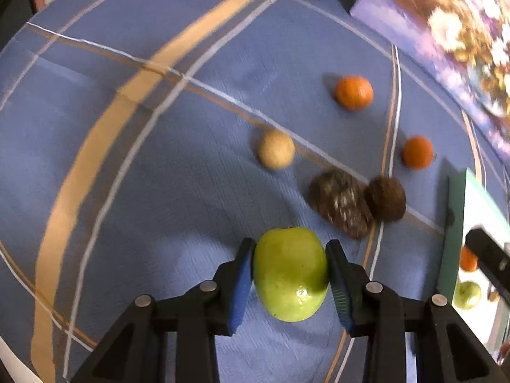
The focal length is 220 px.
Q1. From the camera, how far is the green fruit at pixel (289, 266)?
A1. ~95 millimeters

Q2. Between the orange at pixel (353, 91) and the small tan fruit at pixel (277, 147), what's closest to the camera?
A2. the small tan fruit

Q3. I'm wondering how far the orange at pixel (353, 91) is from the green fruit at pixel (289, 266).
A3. ~155 millimeters

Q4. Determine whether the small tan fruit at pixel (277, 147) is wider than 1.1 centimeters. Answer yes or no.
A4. yes

